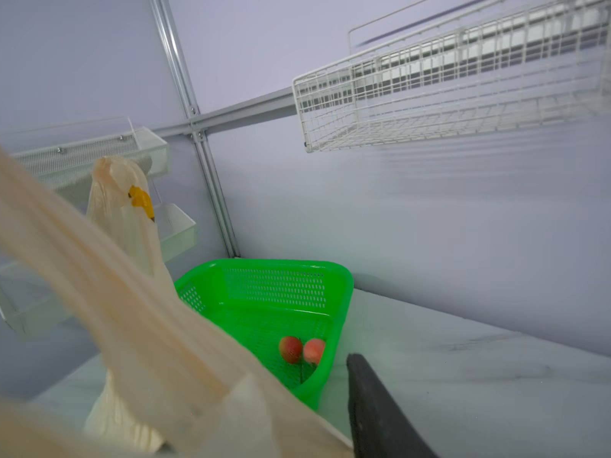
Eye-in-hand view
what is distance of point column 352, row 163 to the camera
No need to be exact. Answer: approx. 48 cm
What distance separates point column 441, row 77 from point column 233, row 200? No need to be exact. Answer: approx. 58 cm
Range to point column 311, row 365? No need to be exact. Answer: approx. 41 cm
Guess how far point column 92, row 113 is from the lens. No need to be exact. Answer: approx. 52 cm
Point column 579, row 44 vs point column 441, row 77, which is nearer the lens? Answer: point column 579, row 44
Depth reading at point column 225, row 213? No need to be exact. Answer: approx. 79 cm
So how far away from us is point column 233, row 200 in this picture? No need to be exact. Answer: approx. 75 cm
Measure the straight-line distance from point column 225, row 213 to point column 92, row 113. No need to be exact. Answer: approx. 39 cm
